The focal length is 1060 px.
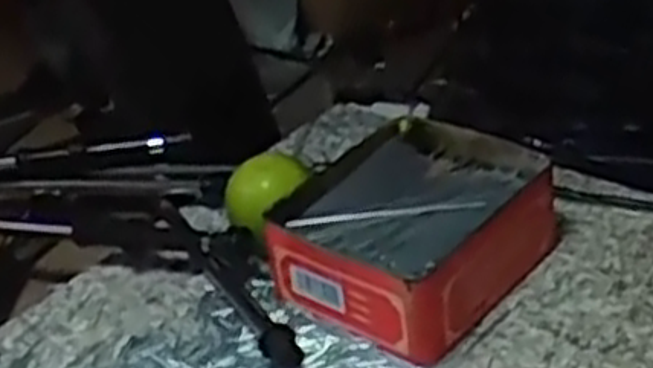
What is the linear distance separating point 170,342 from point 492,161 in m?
0.189

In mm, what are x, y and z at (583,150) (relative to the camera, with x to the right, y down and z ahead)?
(156, -21, 639)

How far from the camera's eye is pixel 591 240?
0.549 m

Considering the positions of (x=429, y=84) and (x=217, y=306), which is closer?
(x=217, y=306)

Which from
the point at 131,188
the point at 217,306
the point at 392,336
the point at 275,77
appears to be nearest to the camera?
the point at 392,336

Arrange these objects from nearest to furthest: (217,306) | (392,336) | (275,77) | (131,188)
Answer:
1. (392,336)
2. (217,306)
3. (131,188)
4. (275,77)

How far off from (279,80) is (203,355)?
277mm

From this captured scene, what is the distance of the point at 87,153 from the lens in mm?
641

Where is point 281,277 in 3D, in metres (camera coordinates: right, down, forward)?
(-0.022, 0.046, 0.525)

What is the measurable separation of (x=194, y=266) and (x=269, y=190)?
0.059m

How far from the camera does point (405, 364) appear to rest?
1.567 ft

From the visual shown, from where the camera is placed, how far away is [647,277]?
0.515 m

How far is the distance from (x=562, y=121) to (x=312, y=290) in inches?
8.67

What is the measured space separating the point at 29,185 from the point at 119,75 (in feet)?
0.337

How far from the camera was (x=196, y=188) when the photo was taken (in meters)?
0.619

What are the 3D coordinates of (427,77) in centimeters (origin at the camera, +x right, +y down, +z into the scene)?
(7.5, -7.8, 77.9)

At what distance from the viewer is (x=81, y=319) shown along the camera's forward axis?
0.544 m

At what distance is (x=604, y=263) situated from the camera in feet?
1.738

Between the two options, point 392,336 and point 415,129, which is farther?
point 415,129

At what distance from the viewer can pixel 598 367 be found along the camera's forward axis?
46.3cm

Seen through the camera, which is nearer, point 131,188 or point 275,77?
point 131,188

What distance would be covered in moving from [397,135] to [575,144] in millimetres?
129

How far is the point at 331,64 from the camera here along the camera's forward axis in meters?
0.854
